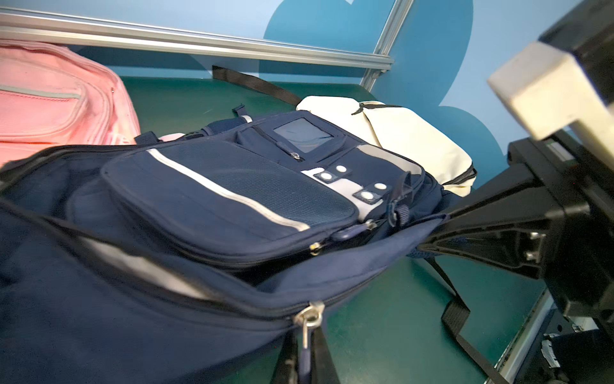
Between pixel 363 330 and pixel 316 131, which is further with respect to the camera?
pixel 316 131

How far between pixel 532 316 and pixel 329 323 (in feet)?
1.111

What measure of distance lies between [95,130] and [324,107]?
1.257ft

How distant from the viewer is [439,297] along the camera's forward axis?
30.9 centimetres

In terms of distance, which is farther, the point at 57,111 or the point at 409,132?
the point at 409,132

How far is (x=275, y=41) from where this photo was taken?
0.474 m

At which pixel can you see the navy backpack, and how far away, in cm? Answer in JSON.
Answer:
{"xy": [212, 186], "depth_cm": 15.6}

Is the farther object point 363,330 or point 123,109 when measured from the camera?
point 123,109

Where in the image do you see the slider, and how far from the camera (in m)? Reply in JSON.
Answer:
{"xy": [312, 308], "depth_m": 0.089}

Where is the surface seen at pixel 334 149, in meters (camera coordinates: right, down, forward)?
(0.044, -0.065, 0.312)

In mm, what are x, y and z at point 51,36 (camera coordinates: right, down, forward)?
(-372, -223, 315)

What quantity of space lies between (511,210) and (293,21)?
1.919 ft

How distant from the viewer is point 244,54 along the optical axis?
1.456 ft

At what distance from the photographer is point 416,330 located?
27.2 centimetres

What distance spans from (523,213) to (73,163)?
35.1 cm

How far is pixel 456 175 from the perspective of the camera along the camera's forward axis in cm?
43.8

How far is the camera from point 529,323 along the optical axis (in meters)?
0.323

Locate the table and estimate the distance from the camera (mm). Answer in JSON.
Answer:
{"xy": [381, 315], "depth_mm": 271}

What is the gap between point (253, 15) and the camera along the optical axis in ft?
1.563

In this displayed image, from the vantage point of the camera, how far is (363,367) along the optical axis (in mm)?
232
